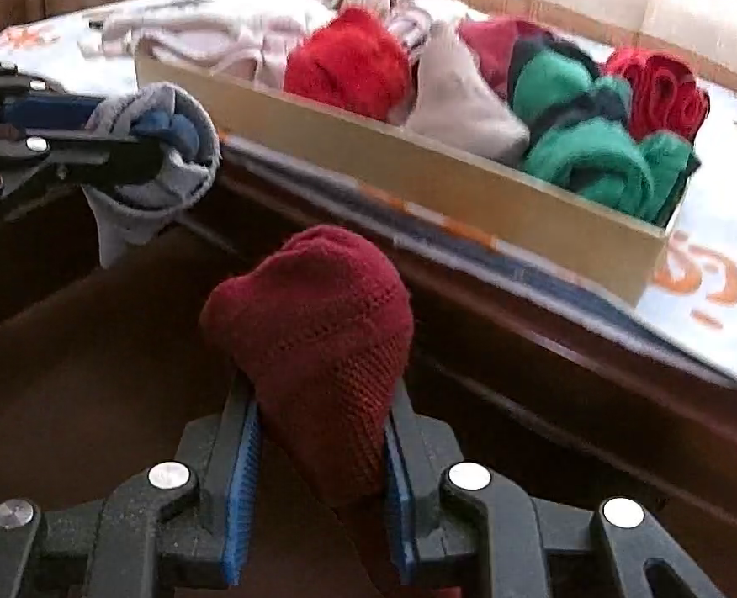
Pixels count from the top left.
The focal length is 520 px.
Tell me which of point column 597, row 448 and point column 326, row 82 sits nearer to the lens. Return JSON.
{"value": "point column 597, row 448"}
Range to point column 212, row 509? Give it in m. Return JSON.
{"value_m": 0.076}
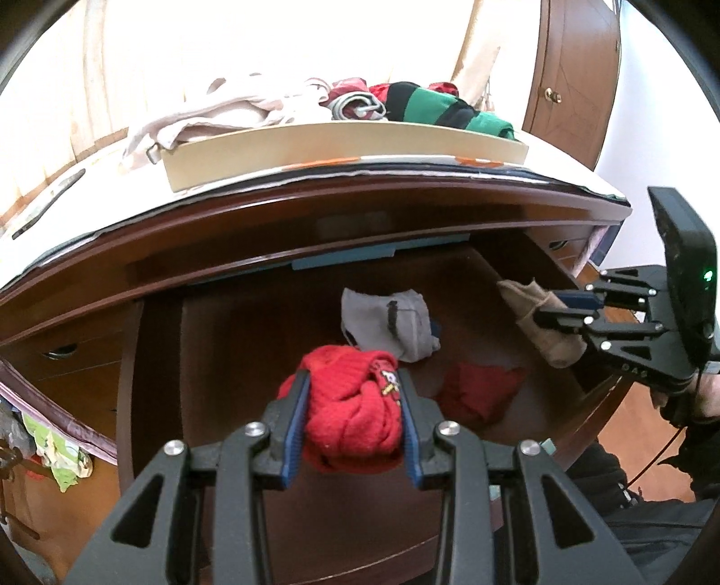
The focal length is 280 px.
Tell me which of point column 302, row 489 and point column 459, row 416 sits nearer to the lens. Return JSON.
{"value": "point column 302, row 489"}
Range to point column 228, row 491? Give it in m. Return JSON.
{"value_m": 0.049}
